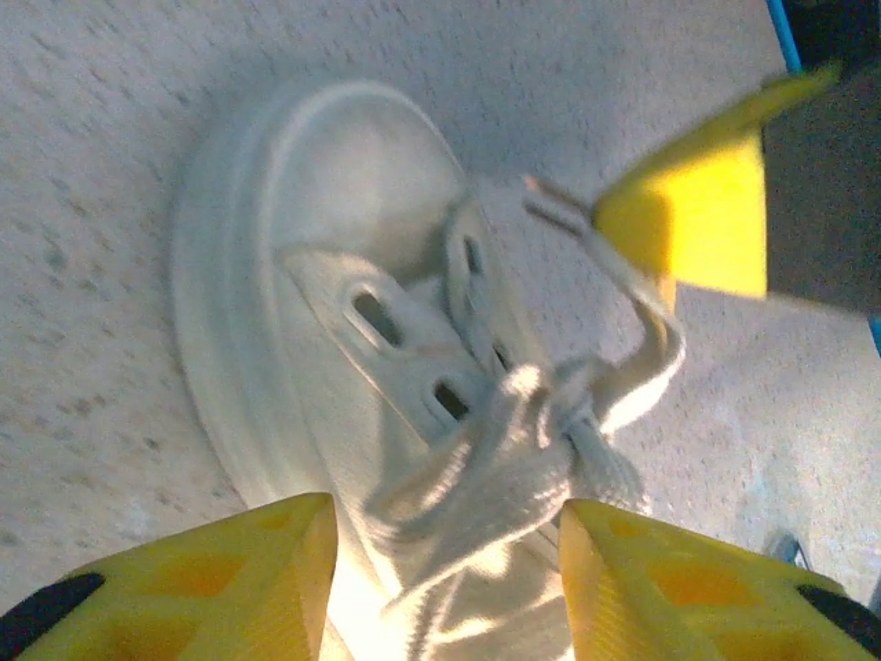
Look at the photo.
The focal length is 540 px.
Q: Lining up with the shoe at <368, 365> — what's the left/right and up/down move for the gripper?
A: Left: 0.8 inches, up: 0.2 inches.
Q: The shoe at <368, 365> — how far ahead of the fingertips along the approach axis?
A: 1.8 inches.
